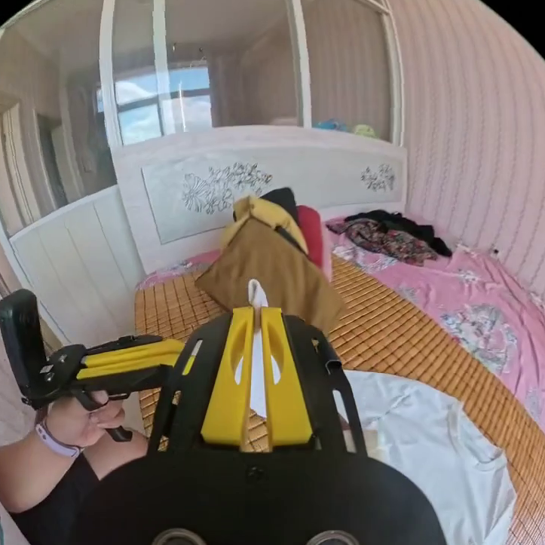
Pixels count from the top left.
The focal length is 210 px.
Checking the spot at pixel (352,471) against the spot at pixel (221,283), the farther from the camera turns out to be the spot at pixel (221,283).
